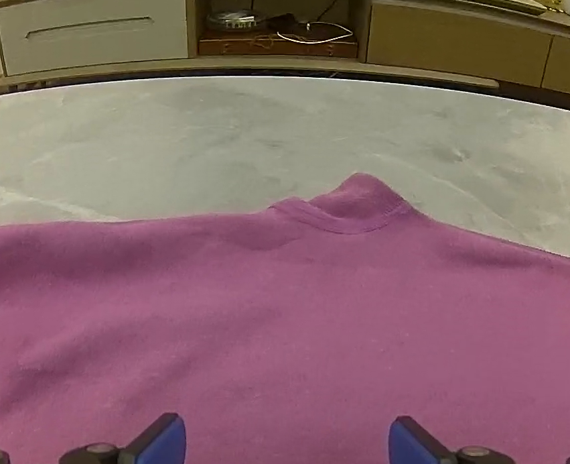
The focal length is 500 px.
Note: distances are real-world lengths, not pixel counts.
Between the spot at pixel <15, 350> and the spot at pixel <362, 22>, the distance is 142.1 centimeters.
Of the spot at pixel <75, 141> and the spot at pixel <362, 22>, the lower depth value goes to the spot at pixel <75, 141>.
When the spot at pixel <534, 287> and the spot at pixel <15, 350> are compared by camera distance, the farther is the spot at pixel <534, 287>.
